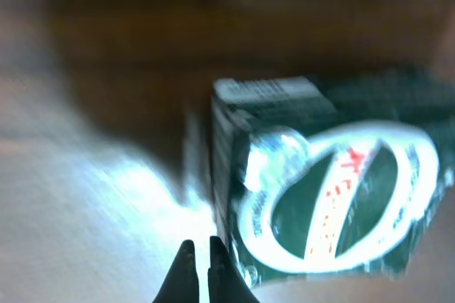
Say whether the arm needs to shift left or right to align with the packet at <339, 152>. right
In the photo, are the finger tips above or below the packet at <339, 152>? below
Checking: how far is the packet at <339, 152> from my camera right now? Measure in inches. about 2.7 inches
